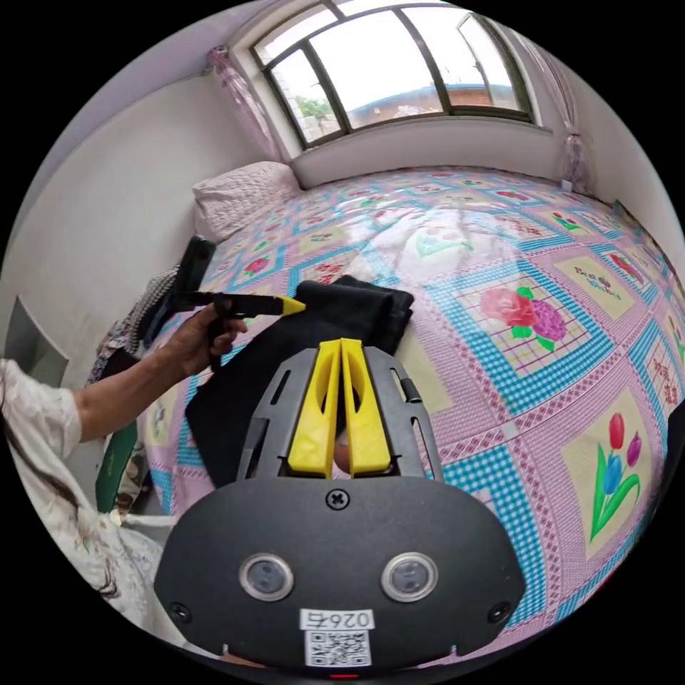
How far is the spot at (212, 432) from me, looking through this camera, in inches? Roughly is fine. 11 inches.
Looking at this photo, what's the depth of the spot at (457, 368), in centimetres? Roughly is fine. 23 centimetres.
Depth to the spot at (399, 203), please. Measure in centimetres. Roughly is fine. 64 centimetres.
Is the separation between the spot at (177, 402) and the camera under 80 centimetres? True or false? True.
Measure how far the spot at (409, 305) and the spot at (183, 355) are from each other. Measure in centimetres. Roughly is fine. 37 centimetres.
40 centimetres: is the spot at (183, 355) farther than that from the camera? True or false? False.
